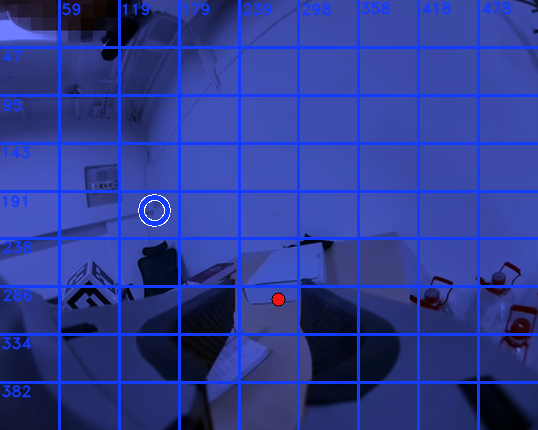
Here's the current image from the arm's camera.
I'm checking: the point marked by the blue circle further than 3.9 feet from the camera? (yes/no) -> Yes
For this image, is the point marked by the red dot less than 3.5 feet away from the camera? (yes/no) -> Yes
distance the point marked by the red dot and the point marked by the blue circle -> Around 7.4 feet
